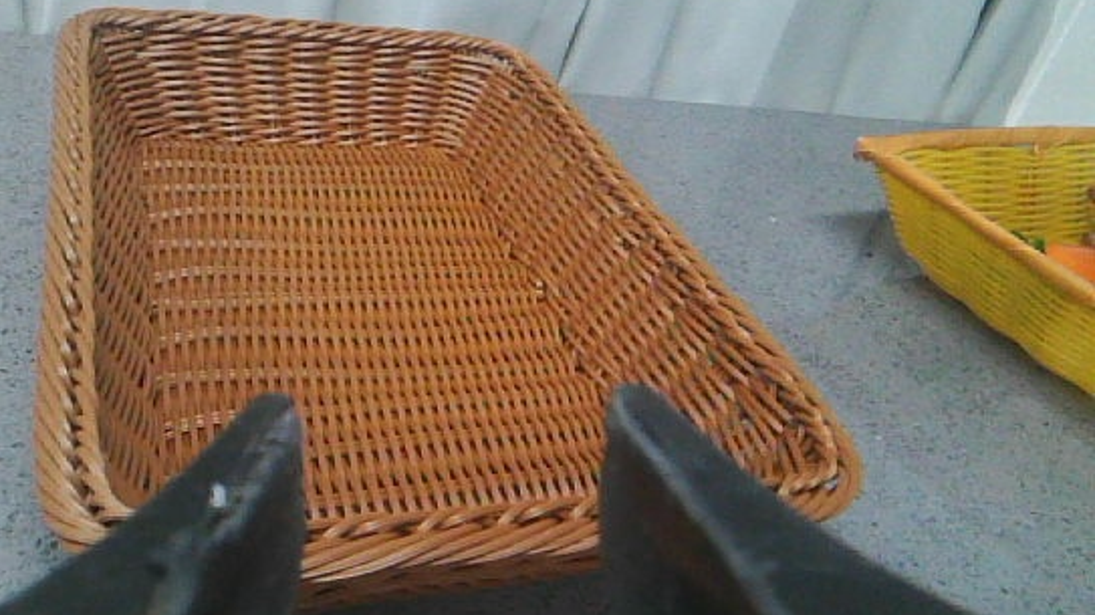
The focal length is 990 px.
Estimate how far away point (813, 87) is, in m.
0.77
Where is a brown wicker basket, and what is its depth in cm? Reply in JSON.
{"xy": [410, 539], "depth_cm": 24.6}
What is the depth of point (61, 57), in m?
0.42
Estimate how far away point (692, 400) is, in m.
0.36
